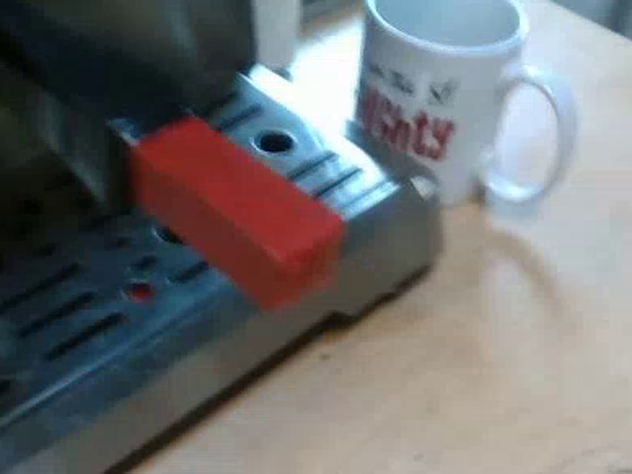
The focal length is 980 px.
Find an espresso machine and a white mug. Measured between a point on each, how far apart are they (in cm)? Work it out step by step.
Espresso machine: pixel (72, 217), depth ≈ 40.5 cm
White mug: pixel (434, 23), depth ≈ 53.2 cm
Gap across the image ≈ 19.8 cm
Depth gap = 53.2 − 40.5 = 12.7 cm
Total distance = √(gap across the image² + depth gap²) = √(19.8² + 12.7²) = 23.5 cm
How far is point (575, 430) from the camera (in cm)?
42.7
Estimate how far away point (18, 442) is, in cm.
32.6
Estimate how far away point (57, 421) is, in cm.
33.4
